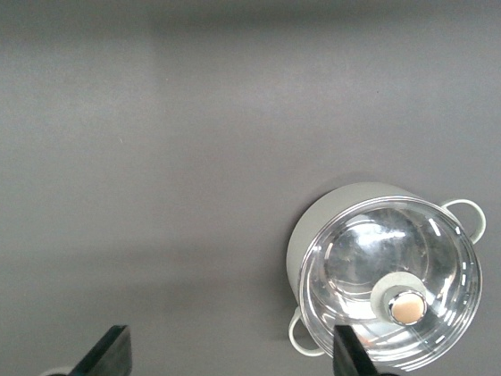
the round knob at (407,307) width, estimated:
4 centimeters
